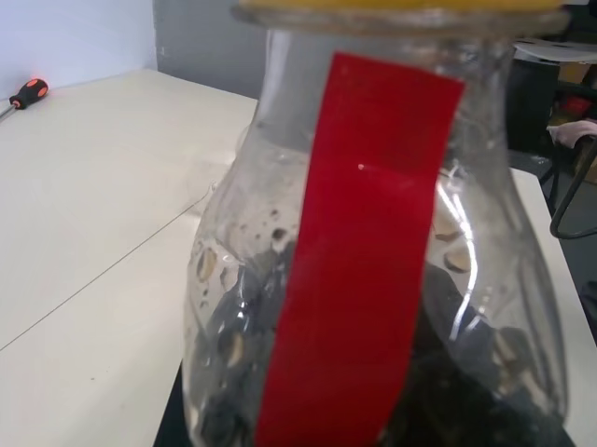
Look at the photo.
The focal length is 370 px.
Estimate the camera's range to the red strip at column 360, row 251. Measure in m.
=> Approximately 0.086 m.
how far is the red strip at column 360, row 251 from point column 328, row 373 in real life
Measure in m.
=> Approximately 0.029 m.
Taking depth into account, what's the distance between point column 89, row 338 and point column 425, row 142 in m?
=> Approximately 0.249 m.
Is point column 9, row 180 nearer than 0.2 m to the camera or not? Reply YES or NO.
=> NO.
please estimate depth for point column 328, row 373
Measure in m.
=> Approximately 0.083 m.
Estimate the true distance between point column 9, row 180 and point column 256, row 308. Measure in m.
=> Approximately 0.425 m.
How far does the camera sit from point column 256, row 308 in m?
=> Approximately 0.091 m.
